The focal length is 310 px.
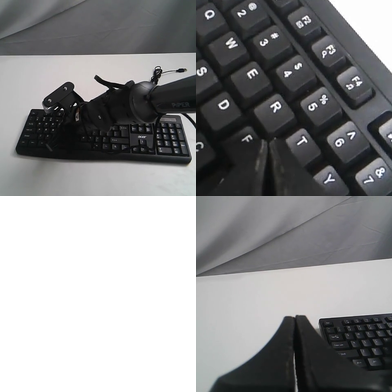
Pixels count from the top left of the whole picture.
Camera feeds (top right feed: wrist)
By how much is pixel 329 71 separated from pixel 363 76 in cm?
1.5

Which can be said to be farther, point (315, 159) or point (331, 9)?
point (331, 9)

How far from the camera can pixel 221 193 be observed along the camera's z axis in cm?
7.7

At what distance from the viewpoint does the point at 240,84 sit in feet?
0.46

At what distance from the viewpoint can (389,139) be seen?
140 millimetres

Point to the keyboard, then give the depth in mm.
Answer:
(219, 58), 142 mm

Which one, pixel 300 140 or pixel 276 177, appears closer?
pixel 276 177

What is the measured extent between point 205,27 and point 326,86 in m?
0.06

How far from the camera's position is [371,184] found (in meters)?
0.13

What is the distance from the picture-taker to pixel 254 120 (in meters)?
0.14

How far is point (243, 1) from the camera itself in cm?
15.2

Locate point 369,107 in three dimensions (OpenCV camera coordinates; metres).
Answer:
(0.034, 0.004, 0.146)

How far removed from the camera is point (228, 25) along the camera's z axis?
0.495 feet

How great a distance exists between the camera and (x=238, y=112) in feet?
0.45

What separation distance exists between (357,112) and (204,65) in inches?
2.86

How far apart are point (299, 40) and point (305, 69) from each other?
0.01m

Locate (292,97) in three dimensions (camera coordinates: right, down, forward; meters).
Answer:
(-0.001, 0.000, 0.142)

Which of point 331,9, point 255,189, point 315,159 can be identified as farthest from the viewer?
point 331,9
